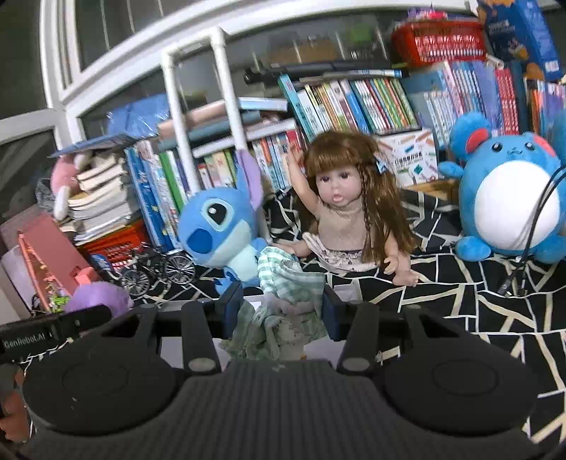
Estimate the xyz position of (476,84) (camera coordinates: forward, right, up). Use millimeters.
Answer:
(373, 410, 296)

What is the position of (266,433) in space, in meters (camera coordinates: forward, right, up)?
(0.039, -0.003, -0.040)

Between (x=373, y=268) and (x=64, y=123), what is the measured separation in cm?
103.2

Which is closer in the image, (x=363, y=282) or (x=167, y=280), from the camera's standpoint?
(x=363, y=282)

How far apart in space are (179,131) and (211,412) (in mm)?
494

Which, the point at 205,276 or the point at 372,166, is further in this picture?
the point at 205,276

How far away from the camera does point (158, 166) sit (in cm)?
48.5

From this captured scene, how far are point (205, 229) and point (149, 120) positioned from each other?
428 mm

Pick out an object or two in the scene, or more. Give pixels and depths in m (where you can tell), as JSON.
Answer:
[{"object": "box", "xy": [345, 294]}, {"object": "round blue plush", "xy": [509, 197]}, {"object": "pink toy house", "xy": [50, 261]}, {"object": "purple plush", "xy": [99, 295], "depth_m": 0.211}, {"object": "black patterned cloth", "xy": [478, 301], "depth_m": 0.260}]

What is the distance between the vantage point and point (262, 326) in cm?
13.9

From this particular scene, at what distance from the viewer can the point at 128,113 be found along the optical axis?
624 mm

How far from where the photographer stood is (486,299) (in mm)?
256

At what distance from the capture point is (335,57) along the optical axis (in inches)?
24.26

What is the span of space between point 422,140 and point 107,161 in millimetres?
655

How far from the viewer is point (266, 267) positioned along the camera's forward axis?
0.156 m

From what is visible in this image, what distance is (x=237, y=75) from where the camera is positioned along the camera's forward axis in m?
0.666

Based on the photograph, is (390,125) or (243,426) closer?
(243,426)

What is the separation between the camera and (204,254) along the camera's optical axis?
409 millimetres
